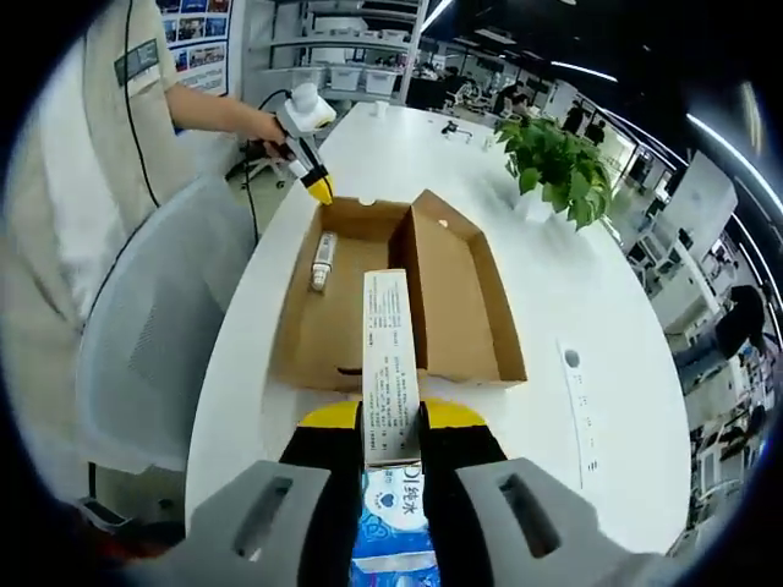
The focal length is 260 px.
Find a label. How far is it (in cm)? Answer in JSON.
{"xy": [389, 385], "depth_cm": 11.5}
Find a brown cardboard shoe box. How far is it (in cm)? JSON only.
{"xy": [466, 341], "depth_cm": 31.9}
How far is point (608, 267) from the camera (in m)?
0.622
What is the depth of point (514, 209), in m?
0.673
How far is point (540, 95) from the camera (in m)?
4.148
